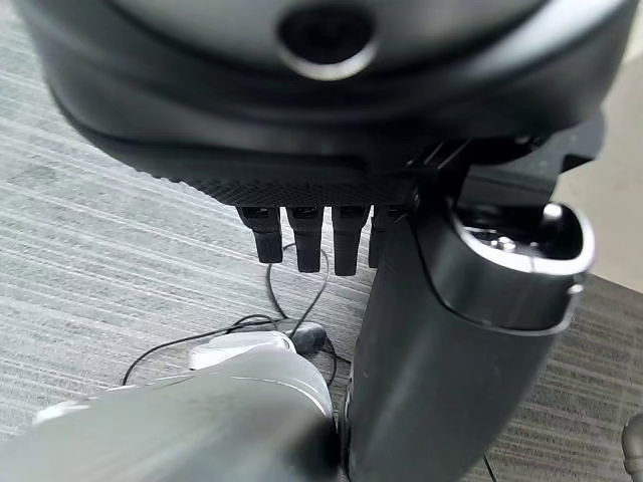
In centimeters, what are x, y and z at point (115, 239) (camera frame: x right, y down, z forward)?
(-43.3, -3.1, 59.4)

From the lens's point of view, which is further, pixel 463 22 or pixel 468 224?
pixel 468 224

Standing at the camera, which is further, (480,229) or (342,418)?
(342,418)

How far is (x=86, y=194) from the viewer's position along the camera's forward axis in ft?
1.929

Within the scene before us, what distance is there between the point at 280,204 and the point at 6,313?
0.775 metres

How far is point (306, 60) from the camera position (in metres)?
0.043

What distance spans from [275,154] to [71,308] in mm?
734

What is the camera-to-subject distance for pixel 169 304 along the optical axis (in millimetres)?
607

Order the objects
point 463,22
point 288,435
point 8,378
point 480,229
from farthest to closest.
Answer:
point 8,378 > point 288,435 > point 480,229 > point 463,22

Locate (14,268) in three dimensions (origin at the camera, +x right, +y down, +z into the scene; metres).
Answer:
(-0.607, 0.025, 0.565)

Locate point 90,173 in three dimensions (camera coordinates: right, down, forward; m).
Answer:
(-0.478, -0.160, 0.590)

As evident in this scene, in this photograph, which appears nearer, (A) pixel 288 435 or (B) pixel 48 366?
(A) pixel 288 435

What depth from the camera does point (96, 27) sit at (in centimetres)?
3.8

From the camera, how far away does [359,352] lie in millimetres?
85

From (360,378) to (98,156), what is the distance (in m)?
0.731

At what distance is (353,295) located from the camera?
26.18 inches

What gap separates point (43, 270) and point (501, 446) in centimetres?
103.1

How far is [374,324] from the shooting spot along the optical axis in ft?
0.247

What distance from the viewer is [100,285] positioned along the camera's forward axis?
0.589m

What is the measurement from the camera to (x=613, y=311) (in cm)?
76.2

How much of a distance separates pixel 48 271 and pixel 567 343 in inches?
44.62

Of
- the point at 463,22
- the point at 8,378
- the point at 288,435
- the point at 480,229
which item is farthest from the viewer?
the point at 8,378
